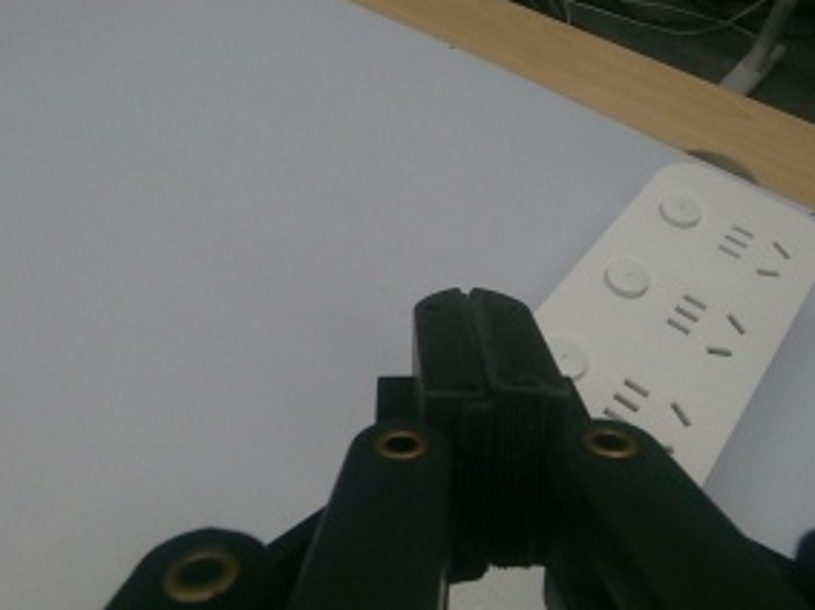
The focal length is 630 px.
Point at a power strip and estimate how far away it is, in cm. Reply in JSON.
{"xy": [666, 315], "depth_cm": 20.3}
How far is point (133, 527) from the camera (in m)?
0.189
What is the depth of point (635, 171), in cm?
29.1
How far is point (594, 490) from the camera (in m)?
0.063
